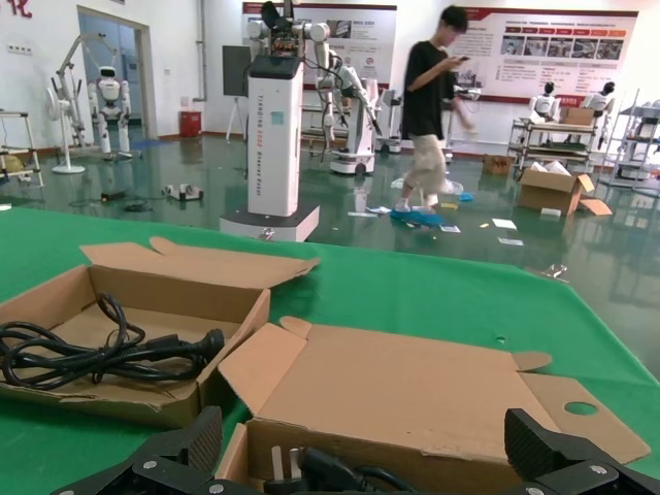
Point [155, 248] lies at roughly 69.9 cm from the camera.
The estimated depth of point [156, 344] from the camera is 40.4 cm.
The distance between the lens and point [180, 284] is 50.6 cm.
Of point [75, 296] and point [358, 228], the one farther from the camera is point [358, 228].
